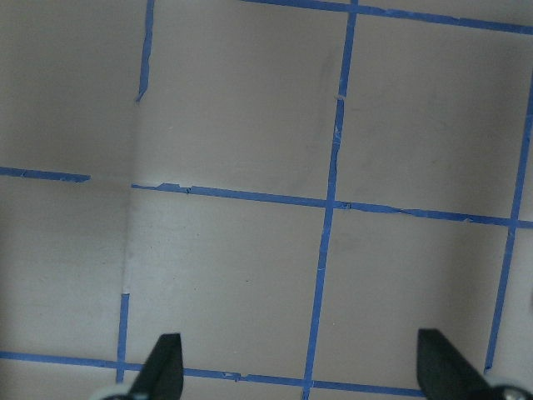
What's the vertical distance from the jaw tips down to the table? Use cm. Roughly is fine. 33cm
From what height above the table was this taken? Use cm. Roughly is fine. 49cm
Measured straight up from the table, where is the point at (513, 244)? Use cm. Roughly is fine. 0cm
